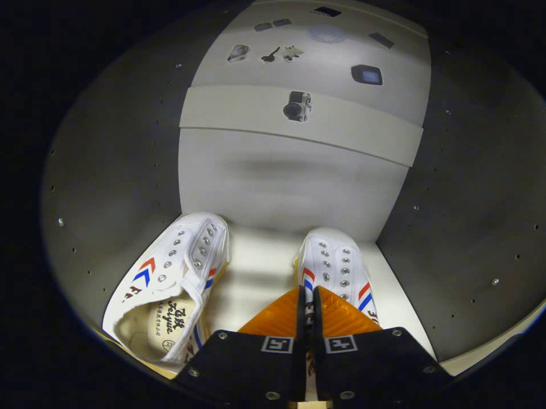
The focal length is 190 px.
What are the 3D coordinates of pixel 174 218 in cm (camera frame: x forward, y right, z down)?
(26.0, -15.3, 2.2)

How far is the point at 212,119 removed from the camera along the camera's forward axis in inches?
8.21

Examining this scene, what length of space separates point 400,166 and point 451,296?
201 millimetres

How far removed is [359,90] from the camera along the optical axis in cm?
17.3

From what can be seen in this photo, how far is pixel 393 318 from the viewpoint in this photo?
0.425ft

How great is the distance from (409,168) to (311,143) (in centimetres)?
14.6

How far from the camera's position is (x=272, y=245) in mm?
235

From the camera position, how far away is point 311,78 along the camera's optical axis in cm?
17.5

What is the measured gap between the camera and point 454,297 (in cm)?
8.5

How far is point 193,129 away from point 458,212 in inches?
12.94

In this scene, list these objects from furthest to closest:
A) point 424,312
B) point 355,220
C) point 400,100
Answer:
point 355,220
point 400,100
point 424,312

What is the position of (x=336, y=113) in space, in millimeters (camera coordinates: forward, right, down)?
(190, 70, -128)

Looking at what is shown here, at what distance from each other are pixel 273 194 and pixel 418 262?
21.1 cm

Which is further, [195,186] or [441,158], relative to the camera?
[195,186]

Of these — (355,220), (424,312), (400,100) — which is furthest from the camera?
(355,220)

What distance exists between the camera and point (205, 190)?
0.841 feet

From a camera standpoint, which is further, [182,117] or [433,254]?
[182,117]

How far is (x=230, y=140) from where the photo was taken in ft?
0.722

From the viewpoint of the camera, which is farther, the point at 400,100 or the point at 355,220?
the point at 355,220

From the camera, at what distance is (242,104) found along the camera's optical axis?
0.197 metres

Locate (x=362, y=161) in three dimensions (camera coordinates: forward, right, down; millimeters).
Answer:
(213, 112, -65)

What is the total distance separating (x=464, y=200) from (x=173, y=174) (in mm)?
349

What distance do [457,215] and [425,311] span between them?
0.128 meters
